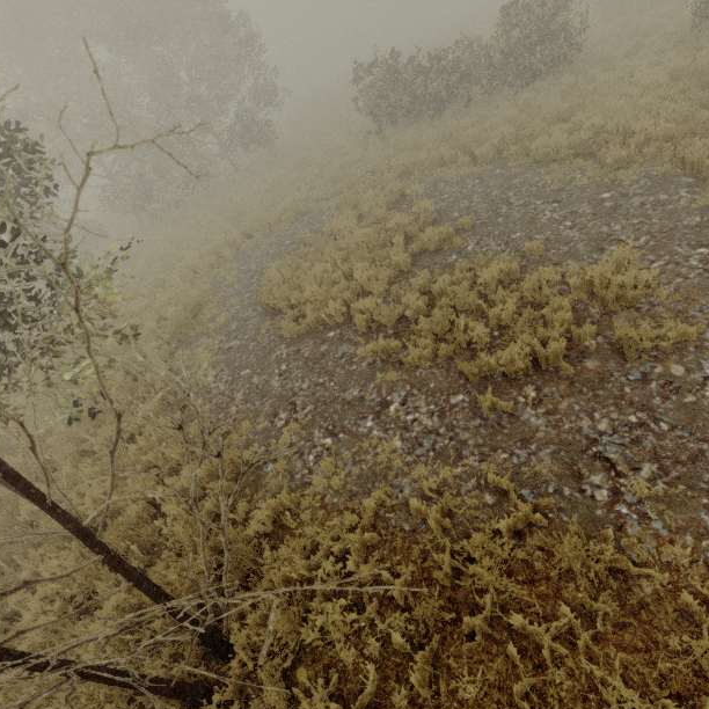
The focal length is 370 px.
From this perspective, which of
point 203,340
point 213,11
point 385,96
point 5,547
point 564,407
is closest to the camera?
point 564,407

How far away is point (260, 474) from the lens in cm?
615

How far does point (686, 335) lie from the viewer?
508cm

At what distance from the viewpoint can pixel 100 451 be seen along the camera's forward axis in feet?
26.0

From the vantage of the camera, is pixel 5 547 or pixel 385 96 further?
pixel 385 96

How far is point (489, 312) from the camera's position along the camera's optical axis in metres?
6.59

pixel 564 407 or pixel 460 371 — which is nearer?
pixel 564 407

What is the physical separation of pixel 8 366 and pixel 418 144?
1562cm

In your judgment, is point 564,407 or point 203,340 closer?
point 564,407

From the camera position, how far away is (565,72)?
15.6m

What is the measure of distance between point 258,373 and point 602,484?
6586 mm

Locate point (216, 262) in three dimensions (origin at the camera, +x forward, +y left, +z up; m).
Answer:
(14.81, 5.48, 3.65)

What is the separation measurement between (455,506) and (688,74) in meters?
15.2

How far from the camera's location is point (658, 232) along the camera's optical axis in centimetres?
697

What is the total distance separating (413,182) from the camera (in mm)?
12695

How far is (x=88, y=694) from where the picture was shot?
3932 mm

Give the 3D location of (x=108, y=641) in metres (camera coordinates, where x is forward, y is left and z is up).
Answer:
(3.24, 2.17, -2.52)

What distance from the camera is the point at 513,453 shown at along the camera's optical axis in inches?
190

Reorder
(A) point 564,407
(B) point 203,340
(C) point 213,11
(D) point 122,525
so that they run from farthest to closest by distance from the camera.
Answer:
(C) point 213,11
(B) point 203,340
(D) point 122,525
(A) point 564,407

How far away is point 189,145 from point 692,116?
23.5 metres

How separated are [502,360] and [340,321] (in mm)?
4130

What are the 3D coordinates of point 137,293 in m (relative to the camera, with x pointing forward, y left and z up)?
(15.47, 8.98, 2.51)

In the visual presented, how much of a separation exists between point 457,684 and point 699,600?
87.0 inches
